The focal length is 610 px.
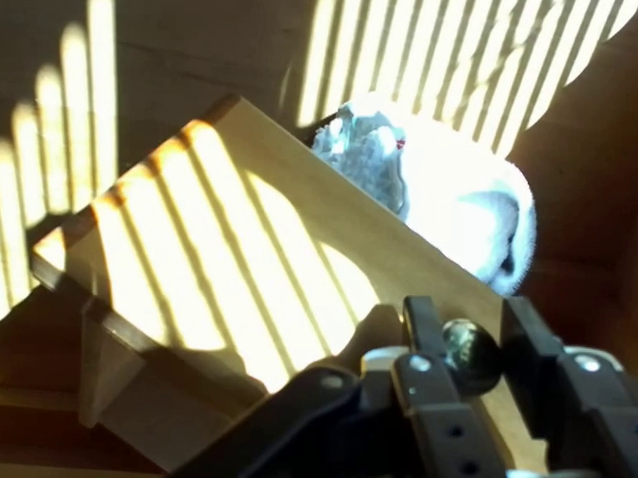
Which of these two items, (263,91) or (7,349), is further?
(7,349)

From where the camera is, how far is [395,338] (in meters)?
0.172

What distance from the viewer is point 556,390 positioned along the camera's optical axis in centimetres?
12.2

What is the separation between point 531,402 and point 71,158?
0.323 metres

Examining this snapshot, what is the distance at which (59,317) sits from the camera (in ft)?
1.468

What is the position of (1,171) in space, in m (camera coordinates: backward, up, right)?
(-0.384, 0.040, -0.189)

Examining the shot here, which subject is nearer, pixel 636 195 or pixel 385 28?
pixel 385 28

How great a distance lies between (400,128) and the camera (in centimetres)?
31.3

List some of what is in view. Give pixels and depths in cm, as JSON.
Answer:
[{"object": "dark round knob", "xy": [475, 362], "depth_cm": 15.5}]

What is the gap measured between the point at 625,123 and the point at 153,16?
0.920ft

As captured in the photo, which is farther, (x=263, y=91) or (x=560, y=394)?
(x=263, y=91)

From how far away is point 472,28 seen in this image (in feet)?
1.115

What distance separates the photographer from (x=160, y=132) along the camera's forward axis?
0.370 metres

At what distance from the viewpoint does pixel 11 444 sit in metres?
0.487

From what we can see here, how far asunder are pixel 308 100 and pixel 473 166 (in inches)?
4.06

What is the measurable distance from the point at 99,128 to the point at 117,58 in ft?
0.144

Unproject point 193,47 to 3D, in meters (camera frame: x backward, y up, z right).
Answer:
(-0.344, 0.104, -0.067)

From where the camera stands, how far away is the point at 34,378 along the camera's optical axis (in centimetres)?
47.8
